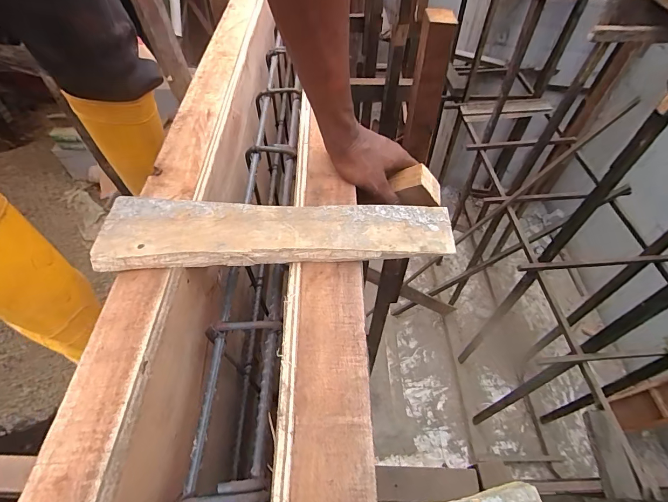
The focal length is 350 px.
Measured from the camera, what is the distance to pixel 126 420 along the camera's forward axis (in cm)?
26.5

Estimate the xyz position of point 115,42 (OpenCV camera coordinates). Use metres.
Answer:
(-0.268, -0.256, 0.436)

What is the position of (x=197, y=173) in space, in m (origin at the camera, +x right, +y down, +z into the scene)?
(-0.165, -0.094, 0.428)

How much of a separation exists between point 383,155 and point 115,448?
37.1cm

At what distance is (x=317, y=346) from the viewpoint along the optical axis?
11.80 inches

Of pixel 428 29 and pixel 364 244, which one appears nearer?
pixel 364 244

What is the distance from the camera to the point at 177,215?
359 mm

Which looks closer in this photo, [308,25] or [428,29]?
[308,25]

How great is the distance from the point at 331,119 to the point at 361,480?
0.324 m

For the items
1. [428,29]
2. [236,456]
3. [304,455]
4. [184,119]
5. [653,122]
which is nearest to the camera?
[304,455]

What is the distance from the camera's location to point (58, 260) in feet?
1.546

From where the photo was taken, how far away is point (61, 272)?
0.471 metres

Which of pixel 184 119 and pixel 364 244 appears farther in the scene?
pixel 184 119

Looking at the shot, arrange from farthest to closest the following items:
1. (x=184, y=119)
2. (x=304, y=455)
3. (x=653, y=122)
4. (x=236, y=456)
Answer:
(x=653, y=122), (x=184, y=119), (x=236, y=456), (x=304, y=455)

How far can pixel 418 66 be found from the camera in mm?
693

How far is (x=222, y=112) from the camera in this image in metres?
0.505

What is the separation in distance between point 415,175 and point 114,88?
410 millimetres

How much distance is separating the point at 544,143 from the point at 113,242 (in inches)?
105.50

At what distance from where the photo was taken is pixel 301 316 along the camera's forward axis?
0.317m

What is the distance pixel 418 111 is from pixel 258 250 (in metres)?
0.566

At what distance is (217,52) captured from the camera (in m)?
0.601

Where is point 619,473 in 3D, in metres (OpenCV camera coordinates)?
(1.159, 0.899, 1.422)

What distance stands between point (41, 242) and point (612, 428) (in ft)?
6.712
